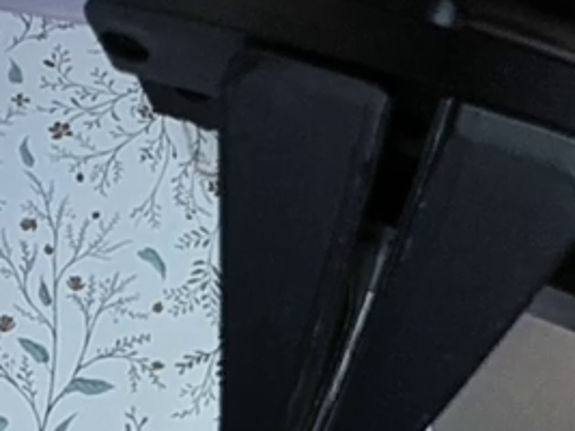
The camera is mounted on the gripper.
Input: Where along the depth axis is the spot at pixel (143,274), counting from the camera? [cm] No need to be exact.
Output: 49 centimetres
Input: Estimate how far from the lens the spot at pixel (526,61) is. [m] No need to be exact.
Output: 0.08 metres
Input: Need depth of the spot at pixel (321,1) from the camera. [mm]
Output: 88 millimetres
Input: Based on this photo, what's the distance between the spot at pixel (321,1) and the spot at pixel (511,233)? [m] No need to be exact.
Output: 0.04 metres
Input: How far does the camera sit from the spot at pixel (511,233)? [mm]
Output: 79 millimetres
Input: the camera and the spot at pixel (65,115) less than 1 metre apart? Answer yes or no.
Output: Yes
